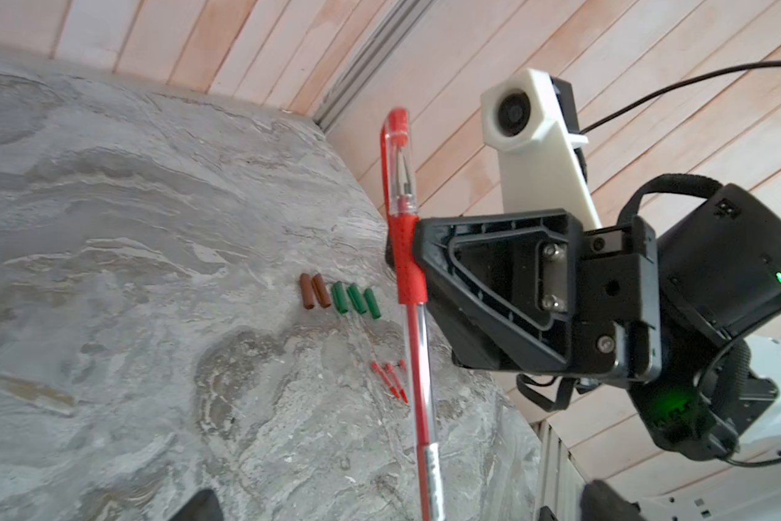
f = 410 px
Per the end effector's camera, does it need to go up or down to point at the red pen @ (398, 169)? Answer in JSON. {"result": "up"}
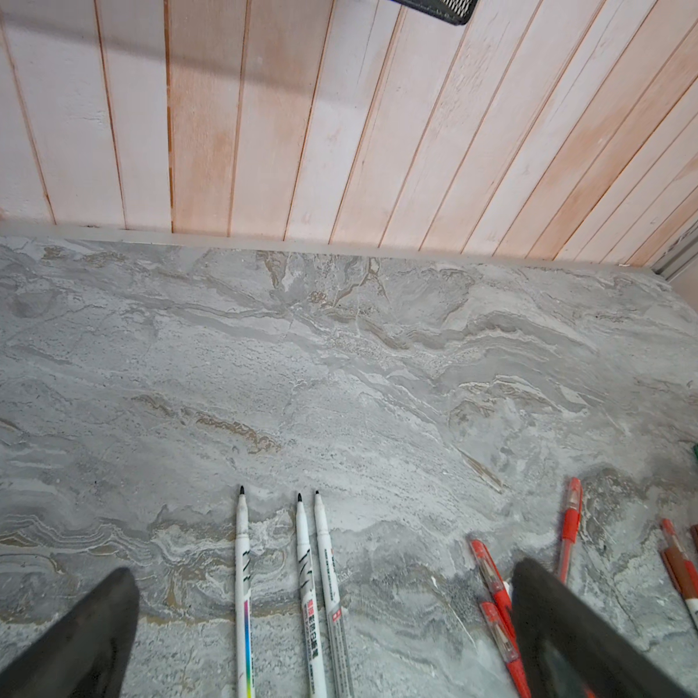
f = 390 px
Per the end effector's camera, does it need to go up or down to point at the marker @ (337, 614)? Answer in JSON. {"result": "down"}
